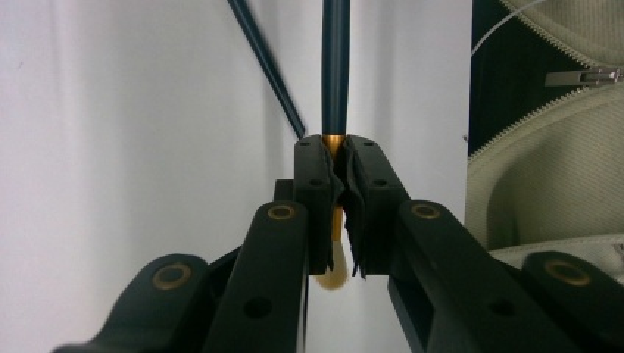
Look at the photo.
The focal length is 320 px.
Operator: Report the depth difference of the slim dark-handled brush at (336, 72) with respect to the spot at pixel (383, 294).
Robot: -8.8 centimeters
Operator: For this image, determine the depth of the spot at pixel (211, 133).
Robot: 16.0 centimeters
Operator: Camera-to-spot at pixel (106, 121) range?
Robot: 15.7 centimeters
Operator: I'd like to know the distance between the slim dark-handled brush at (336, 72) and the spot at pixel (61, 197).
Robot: 15.6 centimeters
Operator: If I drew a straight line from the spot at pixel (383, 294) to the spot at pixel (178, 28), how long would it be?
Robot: 17.3 centimeters
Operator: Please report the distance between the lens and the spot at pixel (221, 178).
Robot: 16.3 centimeters
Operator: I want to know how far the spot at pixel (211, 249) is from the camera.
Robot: 16.6 centimeters
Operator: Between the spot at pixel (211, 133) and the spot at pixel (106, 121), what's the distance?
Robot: 5.1 centimeters
